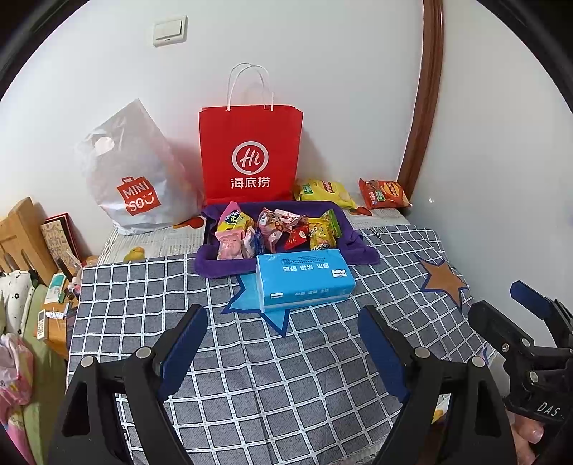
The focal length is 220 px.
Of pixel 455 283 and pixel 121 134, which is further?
pixel 455 283

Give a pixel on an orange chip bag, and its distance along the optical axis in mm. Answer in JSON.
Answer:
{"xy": [383, 193], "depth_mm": 670}

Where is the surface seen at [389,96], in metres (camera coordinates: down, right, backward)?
(-0.496, 0.347, -0.526)

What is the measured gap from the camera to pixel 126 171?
0.358m

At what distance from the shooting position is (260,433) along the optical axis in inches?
8.27

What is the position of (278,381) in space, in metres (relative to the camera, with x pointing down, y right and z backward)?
(0.186, -0.006, -0.268)

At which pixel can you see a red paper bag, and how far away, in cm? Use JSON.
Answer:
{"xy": [251, 157], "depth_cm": 47.8}

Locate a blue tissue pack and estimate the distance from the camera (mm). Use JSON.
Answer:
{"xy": [304, 279], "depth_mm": 346}

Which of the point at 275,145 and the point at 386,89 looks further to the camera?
the point at 386,89

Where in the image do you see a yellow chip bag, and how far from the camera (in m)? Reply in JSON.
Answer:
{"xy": [324, 193], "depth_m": 0.612}

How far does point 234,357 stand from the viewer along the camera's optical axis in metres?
0.291

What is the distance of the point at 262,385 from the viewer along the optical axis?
0.858 ft

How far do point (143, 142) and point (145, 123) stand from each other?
4.3 cm

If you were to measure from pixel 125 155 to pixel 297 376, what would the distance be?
0.496 m

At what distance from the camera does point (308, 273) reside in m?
0.355

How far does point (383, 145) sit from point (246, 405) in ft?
2.643

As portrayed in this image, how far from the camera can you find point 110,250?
1.398ft

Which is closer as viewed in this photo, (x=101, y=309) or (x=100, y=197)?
(x=101, y=309)

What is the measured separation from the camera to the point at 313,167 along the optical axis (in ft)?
2.152

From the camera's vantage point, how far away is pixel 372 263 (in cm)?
46.5

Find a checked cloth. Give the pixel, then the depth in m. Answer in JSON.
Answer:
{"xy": [272, 376], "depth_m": 0.274}

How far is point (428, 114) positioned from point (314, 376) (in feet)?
2.742

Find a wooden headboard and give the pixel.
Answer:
(22, 239)
